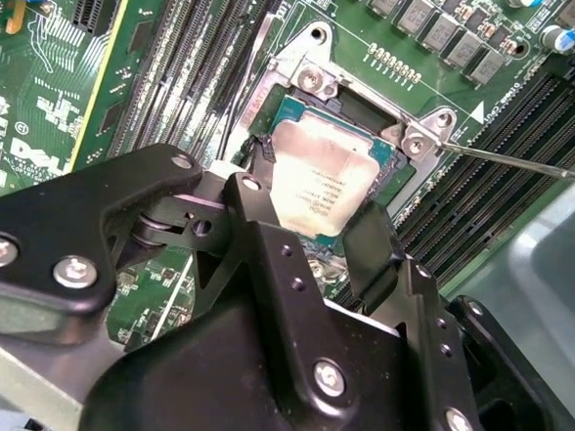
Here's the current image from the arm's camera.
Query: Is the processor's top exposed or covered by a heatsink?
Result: Exposed
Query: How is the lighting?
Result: The circuit board is brightly lit, with glare on the shiny metal parts.
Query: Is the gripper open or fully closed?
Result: Partly open, around the processor
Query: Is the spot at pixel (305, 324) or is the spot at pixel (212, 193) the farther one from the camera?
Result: Of the spot at pixel (305, 324) and the spot at pixel (212, 193), the more remote from the camera is the spot at pixel (212, 193).
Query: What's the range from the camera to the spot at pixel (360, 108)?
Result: The distance between the camera and the spot at pixel (360, 108) comes out to 14 centimeters.
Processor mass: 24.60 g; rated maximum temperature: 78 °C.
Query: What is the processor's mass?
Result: 24.60 g
